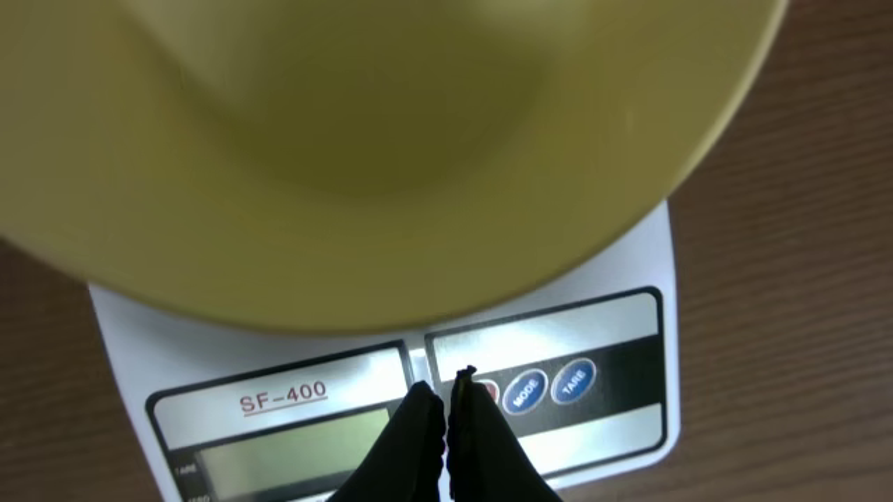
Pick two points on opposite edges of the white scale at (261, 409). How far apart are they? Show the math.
Real span ≈ 15.0 cm
Edges: (130, 415), (675, 337)
Apparent span = √((675 - 130)² + (415 - 337)²) = 551 px
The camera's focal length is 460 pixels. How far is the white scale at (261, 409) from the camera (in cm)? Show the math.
Distance = focal length × real span / apparent span = 460 × 15.0 / 551 = 12.5 cm
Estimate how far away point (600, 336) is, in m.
0.129
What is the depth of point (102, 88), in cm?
6.8
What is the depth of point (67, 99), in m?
0.062
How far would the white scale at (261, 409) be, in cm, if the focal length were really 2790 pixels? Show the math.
Distance = focal length × real span / apparent span = 2790 × 15.0 / 551 = 76.0 cm
